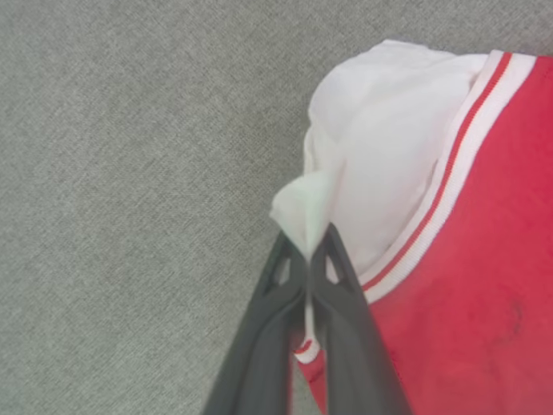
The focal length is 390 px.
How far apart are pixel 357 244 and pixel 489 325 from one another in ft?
0.244

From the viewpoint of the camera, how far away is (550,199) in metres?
0.166

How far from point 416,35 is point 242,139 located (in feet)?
0.314

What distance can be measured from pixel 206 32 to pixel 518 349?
0.704ft

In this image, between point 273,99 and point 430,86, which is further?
point 273,99

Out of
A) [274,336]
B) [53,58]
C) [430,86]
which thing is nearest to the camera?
[274,336]

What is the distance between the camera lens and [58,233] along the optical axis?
0.698 feet

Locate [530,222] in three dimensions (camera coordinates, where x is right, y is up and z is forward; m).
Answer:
(0.118, -0.007, 0.168)

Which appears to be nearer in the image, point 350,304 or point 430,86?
point 350,304

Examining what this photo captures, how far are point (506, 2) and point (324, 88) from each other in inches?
3.76

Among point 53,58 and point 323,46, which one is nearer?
point 323,46

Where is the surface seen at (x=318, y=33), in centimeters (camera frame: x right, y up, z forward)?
(2.0, 8.3, 18.4)

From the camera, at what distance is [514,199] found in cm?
16.8

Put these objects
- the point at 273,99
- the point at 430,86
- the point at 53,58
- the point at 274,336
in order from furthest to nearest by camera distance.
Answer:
the point at 53,58 > the point at 273,99 > the point at 430,86 > the point at 274,336

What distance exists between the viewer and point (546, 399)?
0.170 metres

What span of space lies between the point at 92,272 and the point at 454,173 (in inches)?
7.19

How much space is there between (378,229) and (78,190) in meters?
0.151

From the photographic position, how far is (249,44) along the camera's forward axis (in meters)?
0.191

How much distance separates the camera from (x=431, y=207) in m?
0.172

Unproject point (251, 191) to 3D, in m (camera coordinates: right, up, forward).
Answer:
(-0.011, 0.008, 0.192)

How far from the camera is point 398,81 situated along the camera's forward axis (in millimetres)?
167

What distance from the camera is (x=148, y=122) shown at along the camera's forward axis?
20.2cm

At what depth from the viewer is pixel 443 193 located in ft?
0.562
